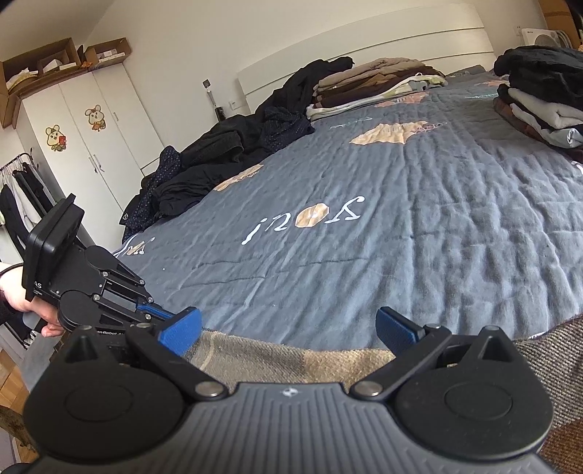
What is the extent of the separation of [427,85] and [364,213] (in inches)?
44.44

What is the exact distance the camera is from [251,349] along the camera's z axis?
226mm

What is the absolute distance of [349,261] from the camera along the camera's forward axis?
1.001 feet

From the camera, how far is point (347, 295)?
26.5 cm

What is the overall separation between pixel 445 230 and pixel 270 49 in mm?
1883

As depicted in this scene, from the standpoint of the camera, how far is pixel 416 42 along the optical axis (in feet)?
3.722

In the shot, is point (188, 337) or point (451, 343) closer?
point (451, 343)

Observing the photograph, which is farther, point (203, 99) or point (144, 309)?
point (203, 99)

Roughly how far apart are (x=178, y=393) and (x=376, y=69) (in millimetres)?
1443

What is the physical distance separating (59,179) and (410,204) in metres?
2.301

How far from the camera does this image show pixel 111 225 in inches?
75.67

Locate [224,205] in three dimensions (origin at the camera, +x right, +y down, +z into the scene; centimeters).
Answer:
(-15.8, -9.9, 66.0)

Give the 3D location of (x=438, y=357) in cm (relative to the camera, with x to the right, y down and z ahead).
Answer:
(4.9, 3.7, 7.3)

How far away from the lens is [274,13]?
1353 mm

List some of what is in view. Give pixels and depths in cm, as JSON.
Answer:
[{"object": "big grey bedspread", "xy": [419, 226], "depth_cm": 29.7}]

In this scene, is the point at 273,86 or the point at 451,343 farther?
the point at 273,86

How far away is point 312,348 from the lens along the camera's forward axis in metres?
0.227

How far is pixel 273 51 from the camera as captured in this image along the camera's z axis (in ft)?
5.080
